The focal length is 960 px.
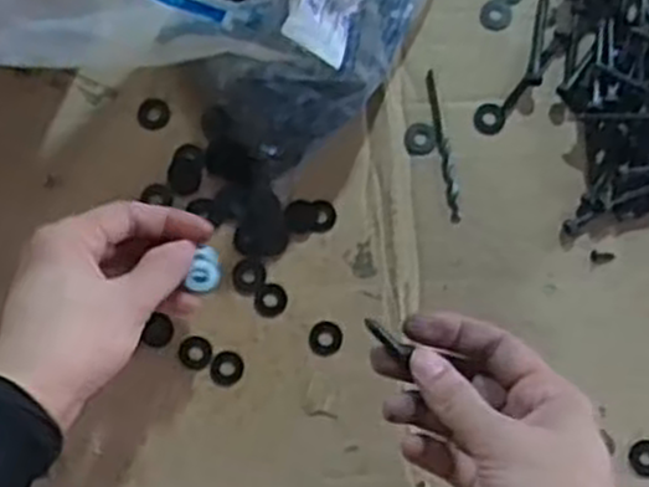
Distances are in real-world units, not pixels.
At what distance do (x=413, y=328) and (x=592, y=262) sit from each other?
167 mm

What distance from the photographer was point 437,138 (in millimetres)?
569

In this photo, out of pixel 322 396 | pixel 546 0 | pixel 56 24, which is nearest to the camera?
pixel 56 24

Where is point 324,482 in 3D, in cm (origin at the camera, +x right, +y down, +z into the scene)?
(0.0, 13.0, 52.2)

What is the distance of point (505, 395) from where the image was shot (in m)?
0.433

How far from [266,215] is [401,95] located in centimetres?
10.9

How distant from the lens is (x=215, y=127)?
569mm

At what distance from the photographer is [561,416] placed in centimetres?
40.1

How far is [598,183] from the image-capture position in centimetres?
56.2

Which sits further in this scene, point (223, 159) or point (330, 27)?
point (223, 159)

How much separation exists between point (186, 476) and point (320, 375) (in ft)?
0.297

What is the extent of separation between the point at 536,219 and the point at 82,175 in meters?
0.268

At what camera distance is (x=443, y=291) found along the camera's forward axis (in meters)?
0.550

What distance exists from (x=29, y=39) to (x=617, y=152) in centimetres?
33.1

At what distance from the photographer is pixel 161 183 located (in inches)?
22.27

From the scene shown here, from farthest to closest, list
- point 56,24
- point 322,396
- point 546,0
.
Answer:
point 546,0
point 322,396
point 56,24

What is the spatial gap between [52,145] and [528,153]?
28.1 cm

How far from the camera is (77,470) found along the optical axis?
52.8 cm

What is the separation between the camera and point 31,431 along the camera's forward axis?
15.92 inches

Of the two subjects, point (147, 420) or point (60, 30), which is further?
point (147, 420)

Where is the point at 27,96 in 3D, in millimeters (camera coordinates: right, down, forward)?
(-175, -87, 578)

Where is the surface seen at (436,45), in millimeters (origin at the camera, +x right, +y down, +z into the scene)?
(68, -121, 582)
